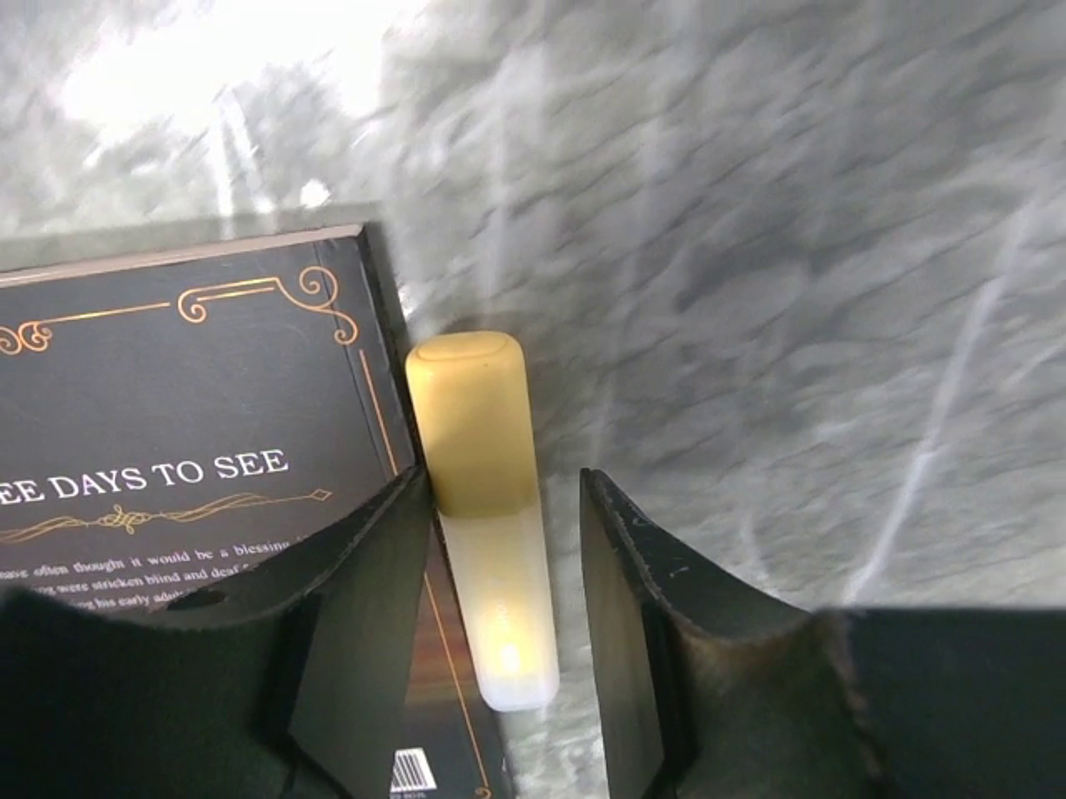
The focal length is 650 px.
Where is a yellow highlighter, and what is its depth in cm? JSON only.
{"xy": [463, 375], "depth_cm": 13.0}
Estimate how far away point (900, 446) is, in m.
0.155
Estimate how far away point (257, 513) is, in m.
0.157
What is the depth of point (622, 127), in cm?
12.1
